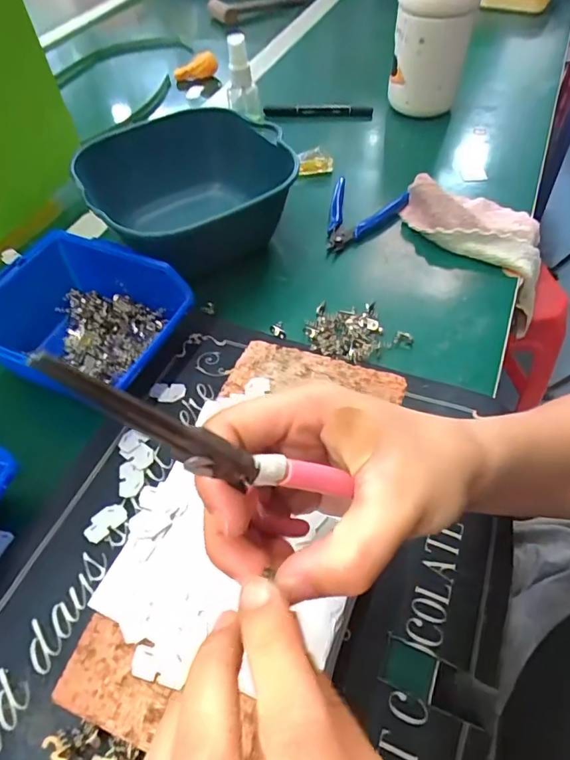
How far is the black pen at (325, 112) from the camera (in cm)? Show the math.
Edges: (263, 110), (372, 113)
Physical size across the view ≈ 13.9 cm
Size in pixels = sqrt((372 - 263)^2 + (113 - 110)^2) = 109 px
Focal length ≈ 480 px
Depth = focal length * physical size / size in pixels = 480 * 13.9 / 109 = 61.2 cm
